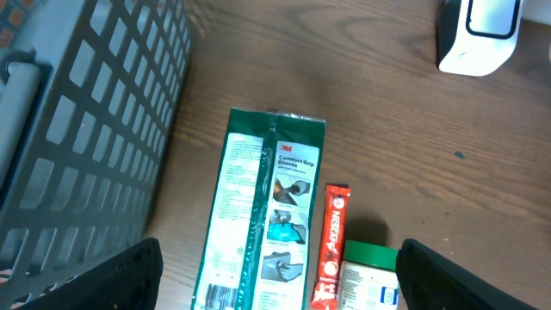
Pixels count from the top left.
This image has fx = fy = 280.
1. Suppose you tipped the photo onto its side so its top edge faced right. Which of the long green glove package seen at (x=253, y=268) or the red packet seen at (x=337, y=193) would sit nearer the left edge? Format: JSON
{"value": "the long green glove package"}
2. Would pushing the red packet seen at (x=337, y=193) away from the long green glove package seen at (x=253, y=268) send it rightward in this image? Format: JSON
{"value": "yes"}
3. If the long green glove package seen at (x=253, y=268) were moved halfway toward the red packet seen at (x=337, y=193), would it then be right of the red packet seen at (x=337, y=193) in the camera's view? Format: JSON
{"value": "no"}
4. If a gradient fades the image to black at its top edge, which of the red packet seen at (x=337, y=193) or the long green glove package seen at (x=253, y=268) would be dimmed more? Format: JSON
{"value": "the red packet"}
